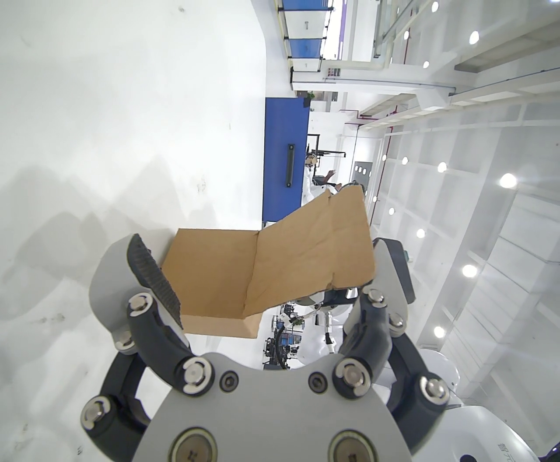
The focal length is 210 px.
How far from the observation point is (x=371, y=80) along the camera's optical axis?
459.7 centimetres

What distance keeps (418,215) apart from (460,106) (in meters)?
2.534

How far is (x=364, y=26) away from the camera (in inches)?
183.07

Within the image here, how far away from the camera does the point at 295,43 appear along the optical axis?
14.136 feet

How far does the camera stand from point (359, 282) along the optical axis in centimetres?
9.9

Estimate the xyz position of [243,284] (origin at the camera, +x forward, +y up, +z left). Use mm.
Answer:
(155, -36, 22)

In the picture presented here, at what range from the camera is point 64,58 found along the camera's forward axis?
0.089m

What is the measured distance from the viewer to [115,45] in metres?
0.116

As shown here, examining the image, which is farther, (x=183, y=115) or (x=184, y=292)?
(x=183, y=115)

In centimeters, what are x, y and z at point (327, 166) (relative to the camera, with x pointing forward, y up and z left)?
(594.0, 199.6, -157.7)

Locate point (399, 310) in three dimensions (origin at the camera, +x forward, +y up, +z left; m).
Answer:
(0.086, -0.031, -0.053)

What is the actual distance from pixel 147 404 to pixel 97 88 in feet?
0.816

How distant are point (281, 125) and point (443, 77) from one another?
18.723 ft

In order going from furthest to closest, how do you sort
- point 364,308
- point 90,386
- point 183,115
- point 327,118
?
point 327,118 > point 183,115 > point 90,386 > point 364,308

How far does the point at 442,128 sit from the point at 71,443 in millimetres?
6662

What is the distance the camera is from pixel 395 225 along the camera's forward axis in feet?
20.449

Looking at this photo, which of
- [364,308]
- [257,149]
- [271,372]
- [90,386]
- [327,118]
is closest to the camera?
[271,372]

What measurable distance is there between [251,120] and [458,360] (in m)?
6.096

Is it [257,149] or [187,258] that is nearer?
[187,258]

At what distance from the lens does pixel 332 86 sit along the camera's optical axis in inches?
197.46

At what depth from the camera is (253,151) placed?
49.9cm

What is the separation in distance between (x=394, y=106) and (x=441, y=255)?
4.512m

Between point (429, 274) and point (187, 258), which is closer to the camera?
point (187, 258)
